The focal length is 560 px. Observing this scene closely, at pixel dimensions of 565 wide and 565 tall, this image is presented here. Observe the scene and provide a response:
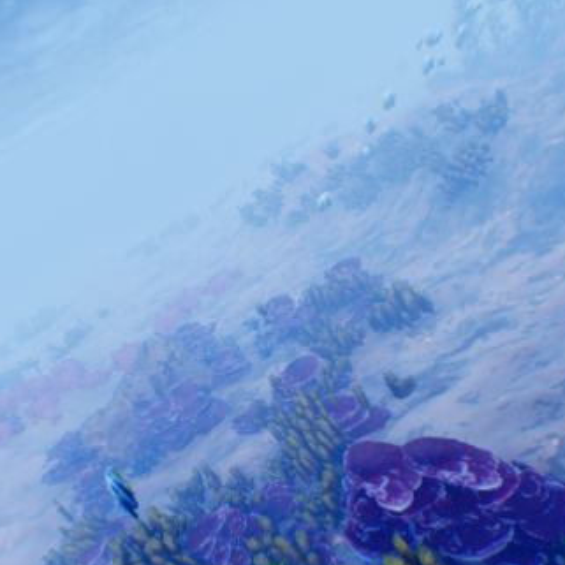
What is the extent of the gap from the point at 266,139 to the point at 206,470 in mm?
59293

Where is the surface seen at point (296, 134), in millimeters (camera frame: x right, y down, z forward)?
(920, -12846, 55582)

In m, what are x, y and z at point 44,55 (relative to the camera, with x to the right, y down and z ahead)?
(-13.36, -12.21, 33.00)

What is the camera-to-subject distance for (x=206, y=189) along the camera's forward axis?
186 feet

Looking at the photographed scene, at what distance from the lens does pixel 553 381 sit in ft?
24.2

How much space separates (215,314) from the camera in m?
20.5

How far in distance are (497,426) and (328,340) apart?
6.18 metres

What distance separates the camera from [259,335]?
1583 cm

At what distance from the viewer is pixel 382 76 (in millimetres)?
58576

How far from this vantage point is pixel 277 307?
15.0m

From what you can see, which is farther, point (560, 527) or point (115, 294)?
point (115, 294)

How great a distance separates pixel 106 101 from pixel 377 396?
226ft

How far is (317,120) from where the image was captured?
5620cm

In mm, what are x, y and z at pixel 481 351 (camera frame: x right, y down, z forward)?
(3282, 1243, 9767)

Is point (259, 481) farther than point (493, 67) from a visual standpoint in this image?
No

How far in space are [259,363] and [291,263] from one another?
710cm

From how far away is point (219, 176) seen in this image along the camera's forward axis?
2370 inches

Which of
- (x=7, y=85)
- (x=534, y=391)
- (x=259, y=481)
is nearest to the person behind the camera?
(x=534, y=391)

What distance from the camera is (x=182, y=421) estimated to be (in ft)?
41.8

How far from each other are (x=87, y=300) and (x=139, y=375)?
78.2ft

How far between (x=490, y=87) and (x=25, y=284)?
70186 mm

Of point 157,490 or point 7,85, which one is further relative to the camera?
point 7,85

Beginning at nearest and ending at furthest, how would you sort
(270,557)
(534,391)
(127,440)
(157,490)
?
(270,557) → (534,391) → (157,490) → (127,440)
